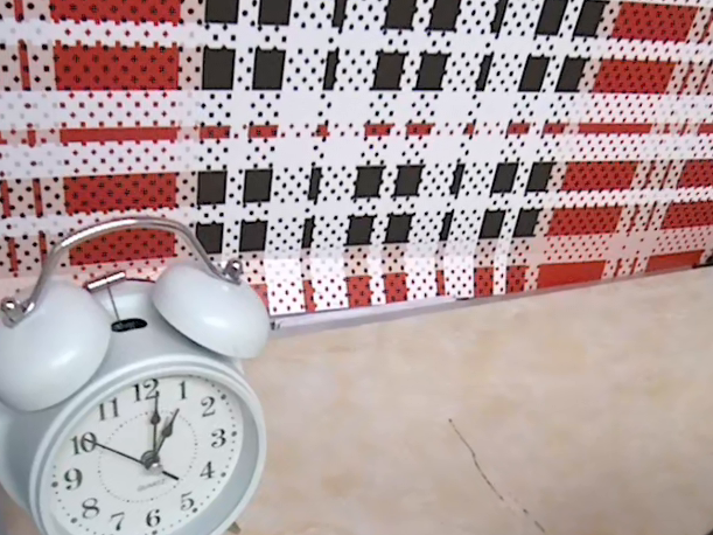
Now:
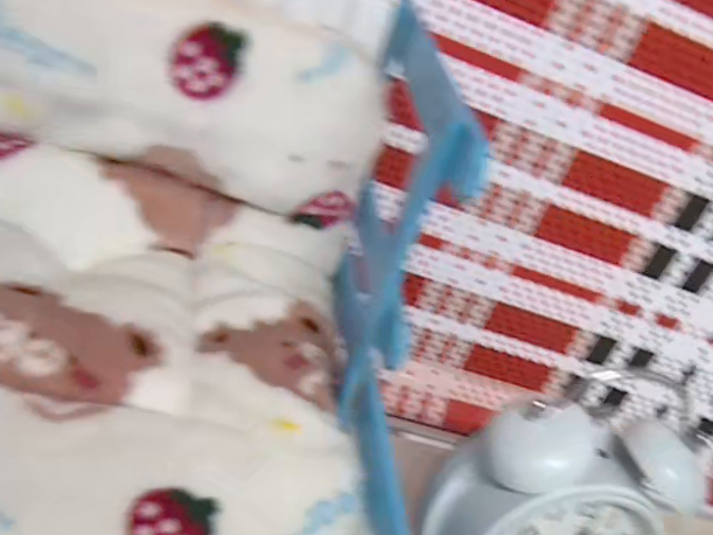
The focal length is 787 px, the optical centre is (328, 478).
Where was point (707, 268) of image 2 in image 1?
[272, 56]
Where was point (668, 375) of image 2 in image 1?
[294, 187]
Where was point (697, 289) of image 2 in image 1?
[274, 83]
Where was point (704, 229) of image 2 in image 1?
[246, 14]
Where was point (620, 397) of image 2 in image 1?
[261, 228]
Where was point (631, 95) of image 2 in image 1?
out of view
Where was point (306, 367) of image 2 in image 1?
out of view
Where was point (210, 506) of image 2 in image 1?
out of view
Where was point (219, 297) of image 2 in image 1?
out of view
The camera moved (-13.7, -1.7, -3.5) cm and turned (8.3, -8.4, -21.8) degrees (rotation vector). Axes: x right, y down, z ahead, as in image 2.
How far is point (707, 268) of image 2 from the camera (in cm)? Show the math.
In image 1: (272, 56)
Lens distortion: small, but non-square pixels can throw off triangulation
Estimated depth ≈ 51.3 cm
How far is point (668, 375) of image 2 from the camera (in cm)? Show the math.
In image 1: (294, 187)
Lens distortion: small, but non-square pixels can throw off triangulation
Estimated depth ≈ 56.7 cm
